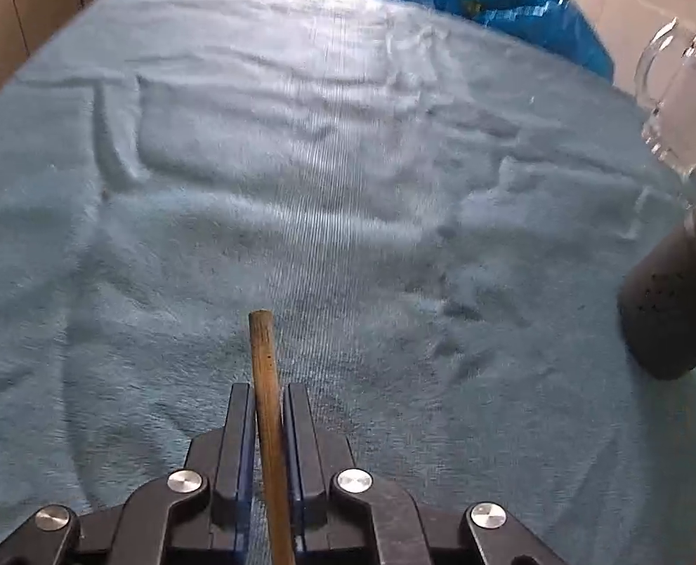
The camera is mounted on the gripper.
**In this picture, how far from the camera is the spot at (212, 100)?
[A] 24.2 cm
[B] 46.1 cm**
[A] 24.2 cm

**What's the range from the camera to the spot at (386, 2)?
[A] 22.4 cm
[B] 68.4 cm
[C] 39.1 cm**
[C] 39.1 cm

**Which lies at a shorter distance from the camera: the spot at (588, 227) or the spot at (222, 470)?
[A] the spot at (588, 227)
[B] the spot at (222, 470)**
[B] the spot at (222, 470)

